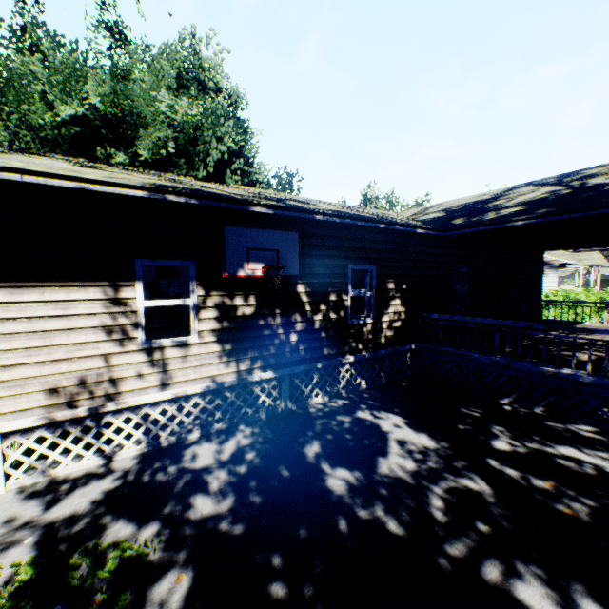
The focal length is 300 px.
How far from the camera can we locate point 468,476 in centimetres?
487

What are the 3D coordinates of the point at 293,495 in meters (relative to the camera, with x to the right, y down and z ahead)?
(-0.16, 2.81, 4.48)

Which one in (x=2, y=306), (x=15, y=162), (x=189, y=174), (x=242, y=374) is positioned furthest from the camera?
(x=189, y=174)

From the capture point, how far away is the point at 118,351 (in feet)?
17.5

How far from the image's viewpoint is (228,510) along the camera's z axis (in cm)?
420

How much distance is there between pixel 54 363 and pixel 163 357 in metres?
1.59

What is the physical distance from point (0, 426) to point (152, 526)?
276cm

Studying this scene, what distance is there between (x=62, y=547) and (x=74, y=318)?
3105mm

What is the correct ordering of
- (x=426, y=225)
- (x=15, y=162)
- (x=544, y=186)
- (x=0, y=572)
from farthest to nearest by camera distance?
(x=544, y=186) > (x=426, y=225) > (x=15, y=162) > (x=0, y=572)

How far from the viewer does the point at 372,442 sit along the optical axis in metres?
5.94

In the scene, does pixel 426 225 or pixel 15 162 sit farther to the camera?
pixel 426 225

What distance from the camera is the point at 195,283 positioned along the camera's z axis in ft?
19.6

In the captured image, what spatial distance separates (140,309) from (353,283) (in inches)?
331

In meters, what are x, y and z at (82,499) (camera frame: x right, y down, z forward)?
(-3.25, 2.84, 4.45)

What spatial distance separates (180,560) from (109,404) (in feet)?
9.39

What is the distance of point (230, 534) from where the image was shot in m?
3.80

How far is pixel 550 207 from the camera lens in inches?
267

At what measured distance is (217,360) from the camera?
249 inches

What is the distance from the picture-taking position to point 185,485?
4719 mm

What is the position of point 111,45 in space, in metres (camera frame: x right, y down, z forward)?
(-8.00, -10.76, 12.64)

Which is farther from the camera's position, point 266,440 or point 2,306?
point 266,440

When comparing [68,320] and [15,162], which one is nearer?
[15,162]

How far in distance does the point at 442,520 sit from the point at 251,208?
5.38m
